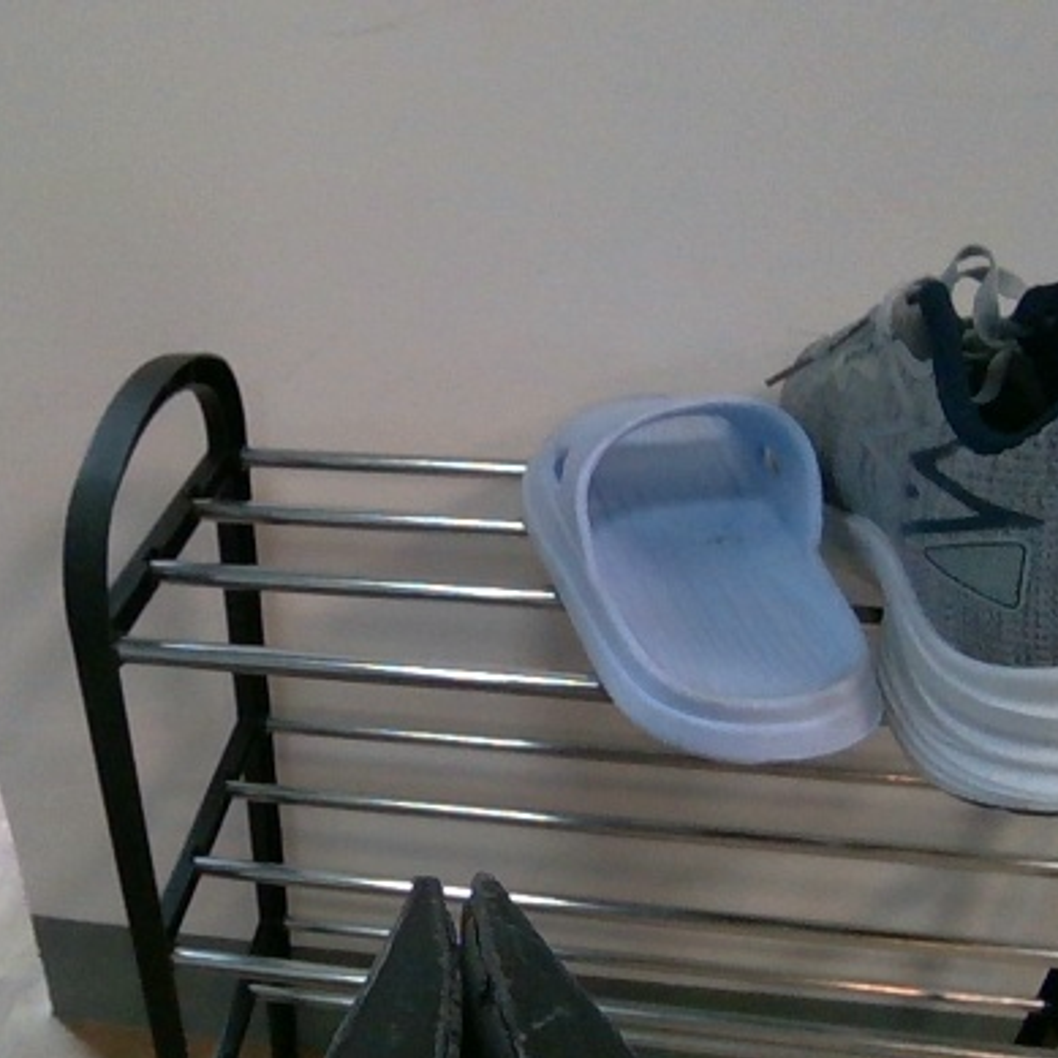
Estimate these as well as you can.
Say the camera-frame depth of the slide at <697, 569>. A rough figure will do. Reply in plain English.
I'd estimate 0.38 m.
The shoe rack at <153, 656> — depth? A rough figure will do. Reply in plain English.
Somewhere near 0.38 m.
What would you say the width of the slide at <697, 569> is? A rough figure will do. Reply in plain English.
Roughly 0.09 m.
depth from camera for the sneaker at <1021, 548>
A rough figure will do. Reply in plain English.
Around 0.26 m.
